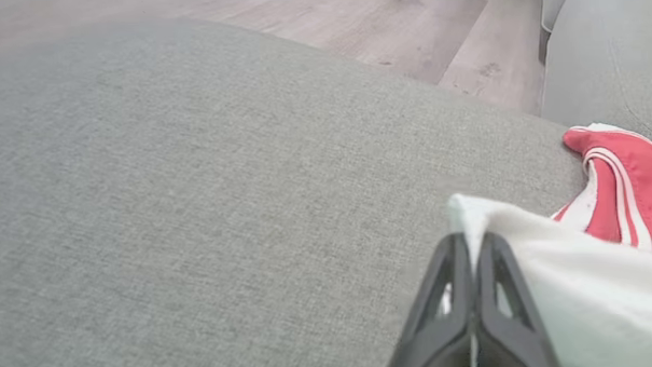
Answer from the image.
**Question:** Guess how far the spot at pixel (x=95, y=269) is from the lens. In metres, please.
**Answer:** Approx. 0.204 m

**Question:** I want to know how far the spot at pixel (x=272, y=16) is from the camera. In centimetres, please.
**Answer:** Approx. 150.4 cm

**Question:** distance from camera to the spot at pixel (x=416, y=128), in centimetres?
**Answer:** Approx. 32.2 cm

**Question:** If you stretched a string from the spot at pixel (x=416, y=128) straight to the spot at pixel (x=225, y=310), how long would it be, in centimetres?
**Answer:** Approx. 17.5 cm

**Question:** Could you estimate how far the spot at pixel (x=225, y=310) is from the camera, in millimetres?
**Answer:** Approx. 190 mm

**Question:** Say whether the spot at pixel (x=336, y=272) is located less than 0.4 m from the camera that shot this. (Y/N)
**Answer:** Y

